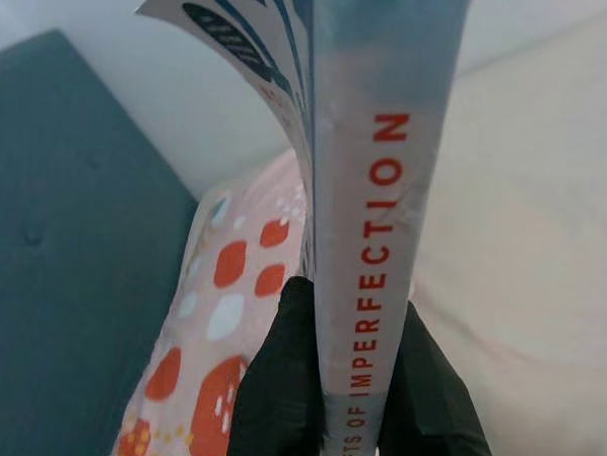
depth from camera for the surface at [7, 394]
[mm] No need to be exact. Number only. 450
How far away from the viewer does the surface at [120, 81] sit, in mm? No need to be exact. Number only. 864
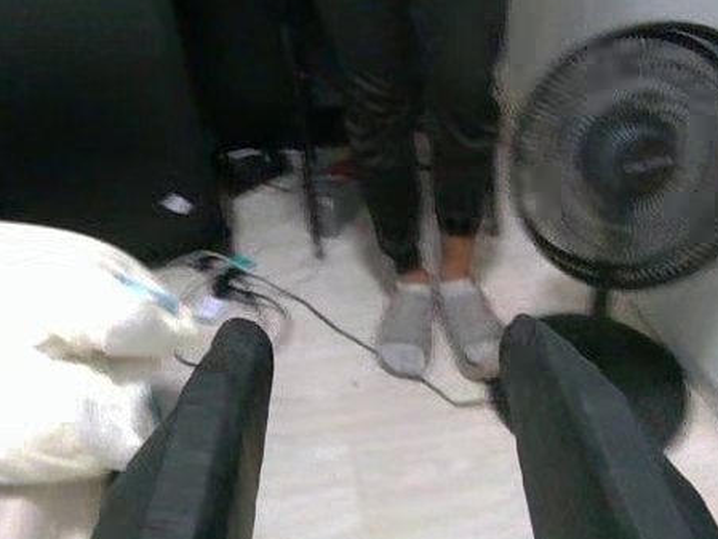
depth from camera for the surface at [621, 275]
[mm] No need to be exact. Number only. 905
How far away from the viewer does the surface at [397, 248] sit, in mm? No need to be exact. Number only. 1273
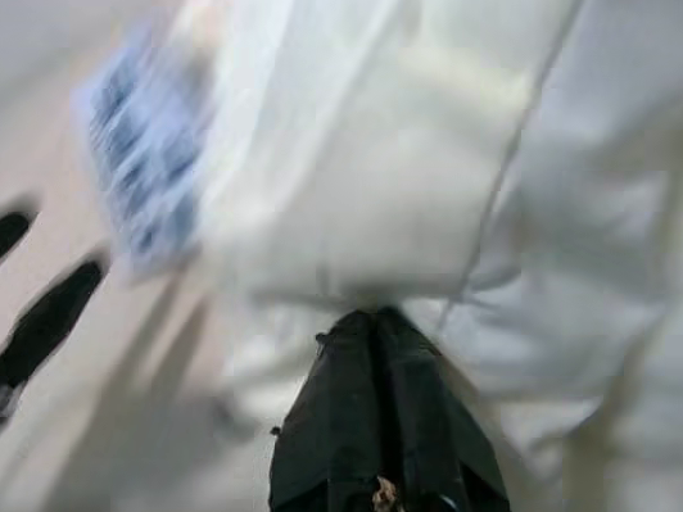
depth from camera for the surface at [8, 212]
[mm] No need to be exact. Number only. 249
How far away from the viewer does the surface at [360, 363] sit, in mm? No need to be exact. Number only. 79
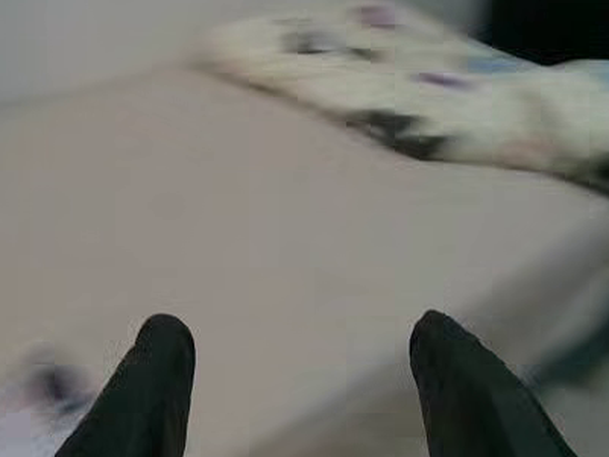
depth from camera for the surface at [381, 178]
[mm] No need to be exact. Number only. 963
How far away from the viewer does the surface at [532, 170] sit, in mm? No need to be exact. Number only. 1026
